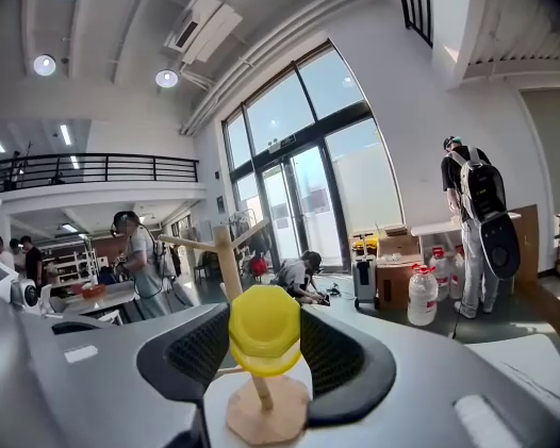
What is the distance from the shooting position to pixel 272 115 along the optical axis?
3132 millimetres

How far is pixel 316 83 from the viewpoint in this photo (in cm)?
243.9

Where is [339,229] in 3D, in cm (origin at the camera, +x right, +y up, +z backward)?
(98.3, -8.8, -262.8)

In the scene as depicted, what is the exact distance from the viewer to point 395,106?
5.450 feet

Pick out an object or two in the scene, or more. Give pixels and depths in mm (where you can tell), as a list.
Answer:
- wooden mug tree [220,258]: 202 mm
- yellow cup [266,330]

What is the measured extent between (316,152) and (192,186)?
335.7 cm

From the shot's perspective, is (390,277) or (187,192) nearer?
(390,277)

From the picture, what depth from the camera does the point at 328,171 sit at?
2.618 m

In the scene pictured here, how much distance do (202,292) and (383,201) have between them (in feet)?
12.238

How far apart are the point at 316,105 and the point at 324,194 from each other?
1640 millimetres

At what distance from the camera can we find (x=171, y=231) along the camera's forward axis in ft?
18.442

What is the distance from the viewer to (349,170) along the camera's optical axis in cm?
244.5

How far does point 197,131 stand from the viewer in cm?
429.3

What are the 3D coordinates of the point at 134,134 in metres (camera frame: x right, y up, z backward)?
(-3.818, 2.424, -2.994)

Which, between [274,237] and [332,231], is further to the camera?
[274,237]

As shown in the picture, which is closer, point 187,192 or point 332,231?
point 332,231

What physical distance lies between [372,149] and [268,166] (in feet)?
6.601

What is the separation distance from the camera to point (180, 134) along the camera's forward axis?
4.068 m
